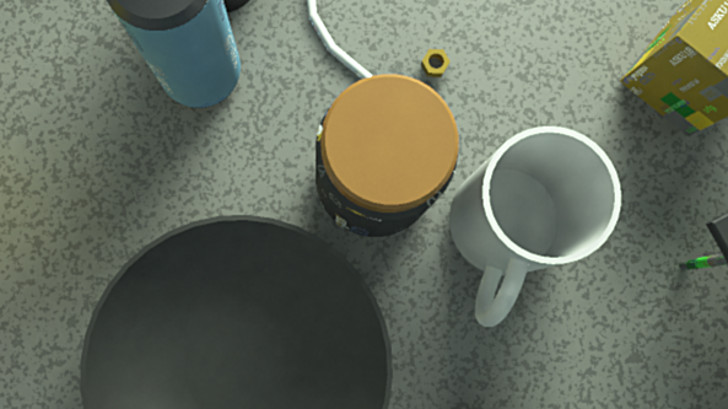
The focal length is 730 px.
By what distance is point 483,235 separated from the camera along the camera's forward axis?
399mm

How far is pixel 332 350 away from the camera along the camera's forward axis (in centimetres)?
44.6

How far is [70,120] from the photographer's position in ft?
1.53

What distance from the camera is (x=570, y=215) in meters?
0.45

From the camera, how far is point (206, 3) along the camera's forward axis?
0.35 meters

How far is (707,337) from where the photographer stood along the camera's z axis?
18.54 inches

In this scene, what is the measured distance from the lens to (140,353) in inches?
17.09

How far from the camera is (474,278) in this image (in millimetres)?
467

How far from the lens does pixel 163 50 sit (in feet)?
1.22
